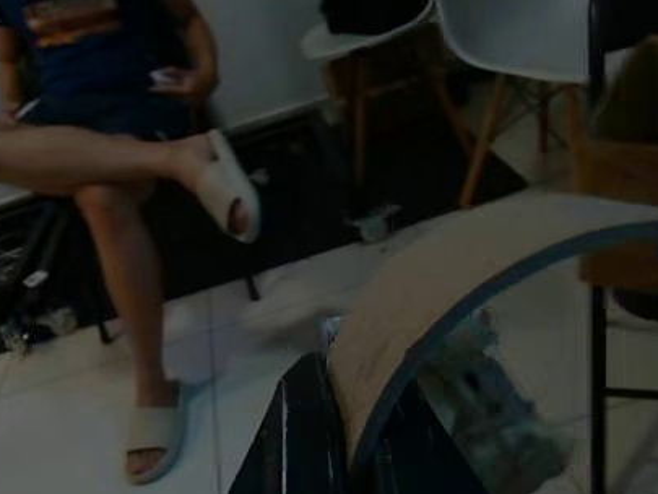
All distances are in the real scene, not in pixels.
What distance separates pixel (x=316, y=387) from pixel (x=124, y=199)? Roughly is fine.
around 1107 millimetres
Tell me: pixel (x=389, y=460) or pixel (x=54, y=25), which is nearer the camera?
pixel (x=389, y=460)
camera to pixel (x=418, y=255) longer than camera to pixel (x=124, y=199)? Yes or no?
no
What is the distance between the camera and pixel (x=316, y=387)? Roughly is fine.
around 86 millimetres
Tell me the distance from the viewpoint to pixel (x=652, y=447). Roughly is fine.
around 947 millimetres
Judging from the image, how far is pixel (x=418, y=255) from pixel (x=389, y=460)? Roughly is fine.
around 33 millimetres
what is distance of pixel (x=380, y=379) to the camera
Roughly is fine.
around 76 millimetres
